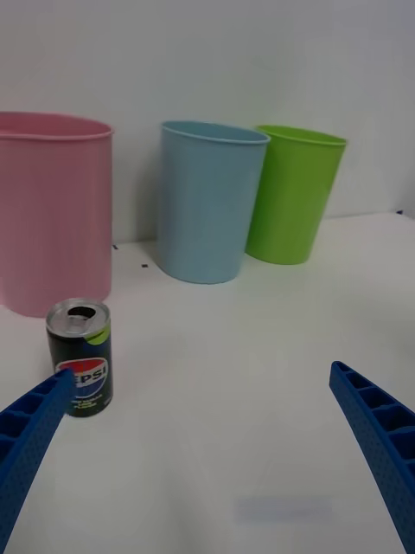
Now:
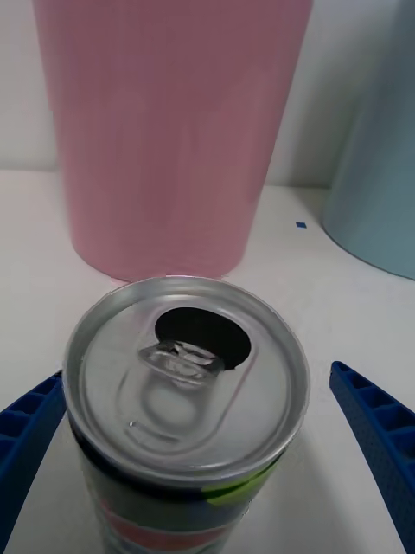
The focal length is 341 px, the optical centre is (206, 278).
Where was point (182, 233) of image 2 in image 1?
[71, 284]
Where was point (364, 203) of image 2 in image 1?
[171, 249]
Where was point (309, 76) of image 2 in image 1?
[131, 180]
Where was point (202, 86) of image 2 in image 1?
[67, 221]
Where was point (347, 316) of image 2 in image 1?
[168, 309]
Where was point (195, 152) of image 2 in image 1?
[70, 247]
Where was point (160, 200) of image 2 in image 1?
[56, 271]
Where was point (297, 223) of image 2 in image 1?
[142, 265]
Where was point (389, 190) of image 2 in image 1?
[179, 241]
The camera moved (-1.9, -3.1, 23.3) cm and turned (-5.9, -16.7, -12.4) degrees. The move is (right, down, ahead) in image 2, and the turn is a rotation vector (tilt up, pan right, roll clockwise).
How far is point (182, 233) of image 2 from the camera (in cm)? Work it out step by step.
In image 1: (71, 284)
Lens distortion: small
Corrected for the turn = (71, 284) rotated by (5.9, 16.7, 12.4) degrees = (181, 233)
Parallax in x = 181 − 182 = -1 px, too small to triangulate
Depth by eye ≈ 21.6 cm
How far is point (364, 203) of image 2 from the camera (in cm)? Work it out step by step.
In image 1: (171, 249)
Lens distortion: small
Corrected for the turn = (171, 249) rotated by (5.9, 16.7, 12.4) degrees = (282, 216)
Parallax in x = 282 − 364 = -82 px
Pixels from centre = 282 − 206 = 76 px
Depth = (focal length × move right − pixels from centre × move ahead) ÷ parallax = (341 × (-1.9) − 76 × 23.3) ÷ (-82) = (-647.9 − 1770.8) ÷ (-82) = -2418.7 ÷ (-82) = 29.5 cm
